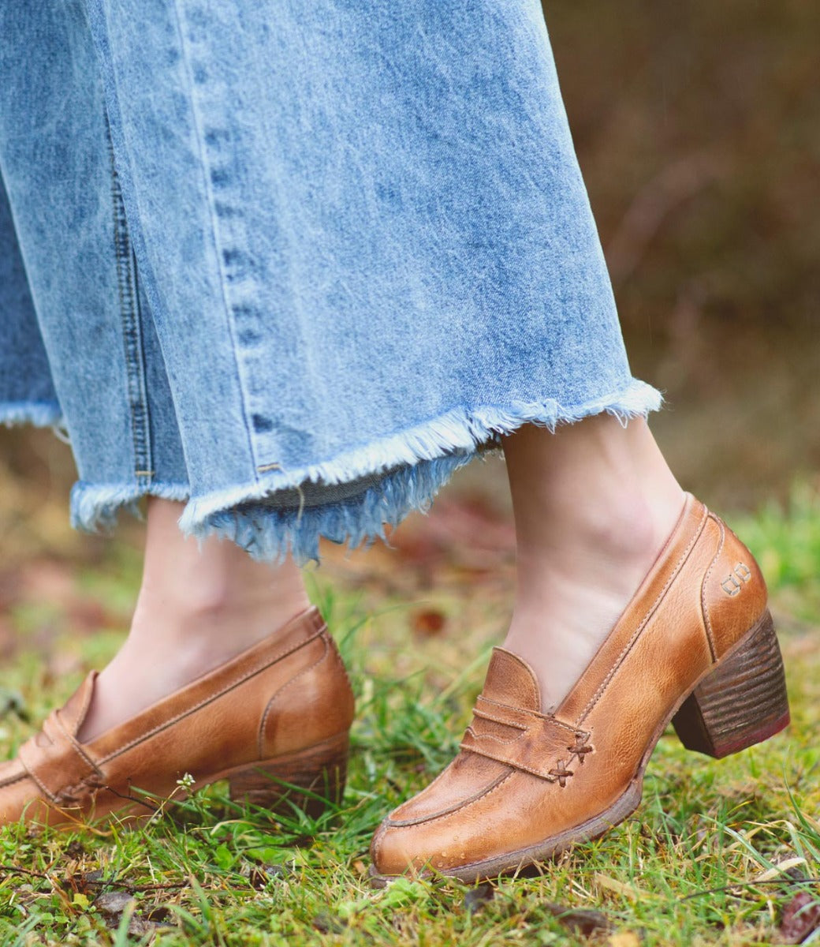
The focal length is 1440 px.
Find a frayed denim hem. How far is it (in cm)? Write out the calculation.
Position in the image: (384, 473)
Endpoints: (191, 534), (649, 387)
Size in pixels = √((649 − 191)² + (534 − 387)²) = 481 px
Real size ≈ 21.7 cm
Depth = focal length × real size / size in pixels = 1440 × 21.7 / 481 = 65.0 cm
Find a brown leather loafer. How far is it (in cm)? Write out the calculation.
Position in the image: (603, 719)
Endpoints: (374, 872), (765, 588)
Size in pixels = √((765 − 374)² + (872 − 588)²) = 483 px
Real size ≈ 23.3 cm
Depth = focal length × real size / size in pixels = 1440 × 23.3 / 483 = 69.5 cm
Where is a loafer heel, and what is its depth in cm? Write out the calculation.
Position in the image: (737, 697)
Endpoints: (699, 752), (777, 638)
Size in pixels = √((777 − 699)² + (752 − 638)²) = 138 px
Real size ≈ 6.9 cm
Depth = focal length × real size / size in pixels = 1440 × 6.9 / 138 = 72.0 cm
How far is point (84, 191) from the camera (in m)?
0.731
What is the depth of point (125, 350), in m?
0.741
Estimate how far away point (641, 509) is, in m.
0.706
